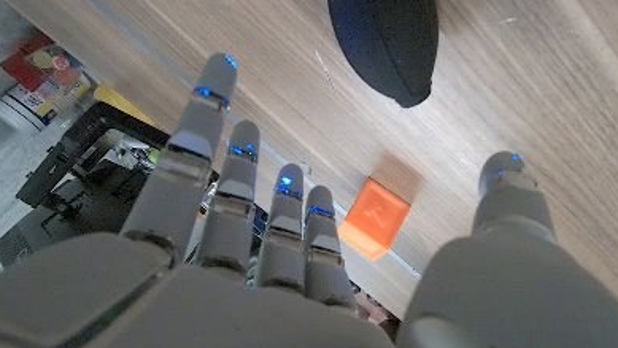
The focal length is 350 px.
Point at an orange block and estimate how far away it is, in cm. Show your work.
Location: (370, 226)
Edges: (357, 250), (391, 193)
Apparent size = sqrt((391 - 357)^2 + (250 - 193)^2) = 66 px
Physical size: about 7.0 cm
Distance from the camera = focal length * physical size / apparent size = 350 * 7.0 / 66 = 37.1 cm
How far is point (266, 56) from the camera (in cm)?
31.8
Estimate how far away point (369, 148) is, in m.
0.34
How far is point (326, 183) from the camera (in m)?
0.46
